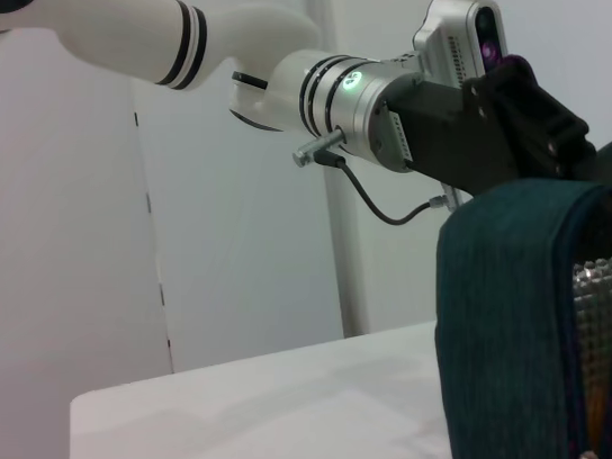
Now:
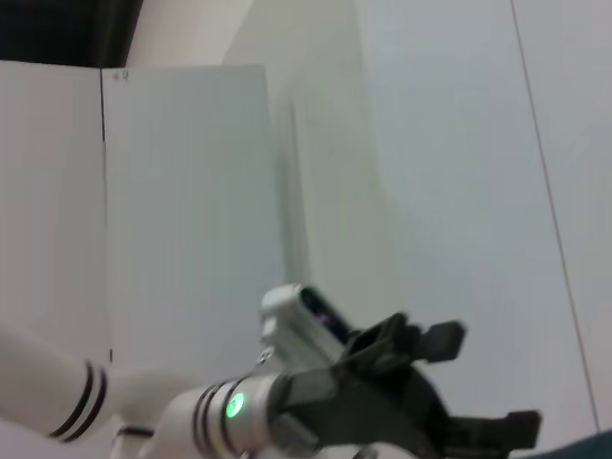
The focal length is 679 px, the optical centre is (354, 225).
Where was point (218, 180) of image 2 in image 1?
out of view
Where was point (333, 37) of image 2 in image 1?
out of view
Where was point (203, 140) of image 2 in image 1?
out of view
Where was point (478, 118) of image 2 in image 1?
out of view
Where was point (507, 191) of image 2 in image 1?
out of view
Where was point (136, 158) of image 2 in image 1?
out of view
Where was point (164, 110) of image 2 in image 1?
out of view
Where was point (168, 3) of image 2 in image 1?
out of view
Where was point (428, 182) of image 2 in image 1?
out of view
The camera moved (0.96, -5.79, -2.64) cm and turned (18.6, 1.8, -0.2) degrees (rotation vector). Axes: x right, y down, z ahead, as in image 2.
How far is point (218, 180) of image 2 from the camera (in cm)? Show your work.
Match in image 1: out of view, so can't triangulate
Estimated depth ~ 142.7 cm
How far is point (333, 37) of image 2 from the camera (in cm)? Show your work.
Match in image 1: out of view, so can't triangulate
Estimated depth ~ 123.7 cm
